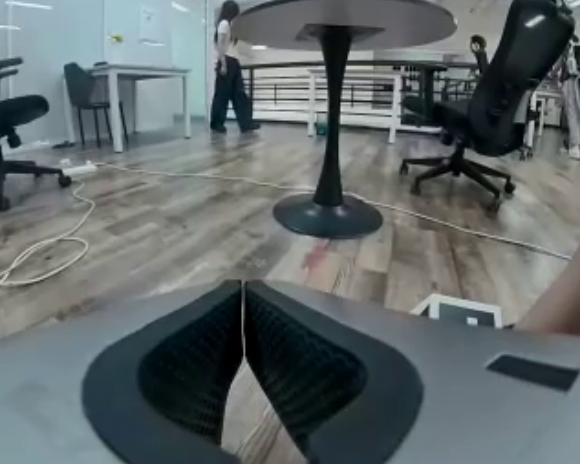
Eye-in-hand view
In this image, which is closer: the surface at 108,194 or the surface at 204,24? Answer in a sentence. Of the surface at 108,194 and the surface at 204,24, nearest the camera position is the surface at 108,194.
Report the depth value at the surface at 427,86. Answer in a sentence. The surface at 427,86 sits 45.5 inches from the camera.
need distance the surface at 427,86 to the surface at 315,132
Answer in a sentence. The vector from the surface at 427,86 to the surface at 315,132 has a length of 80.7 inches.
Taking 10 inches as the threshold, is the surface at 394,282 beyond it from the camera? yes
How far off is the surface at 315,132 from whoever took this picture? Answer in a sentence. The distance between the lens and the surface at 315,132 is 122.5 inches.
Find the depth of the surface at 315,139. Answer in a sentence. The distance from the camera to the surface at 315,139 comes out to 109.0 inches.
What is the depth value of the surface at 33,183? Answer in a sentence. In this image, the depth of the surface at 33,183 is roughly 44.0 inches.
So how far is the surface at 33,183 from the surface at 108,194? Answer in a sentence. Measured point to point, the surface at 33,183 and the surface at 108,194 are 21.5 inches apart.
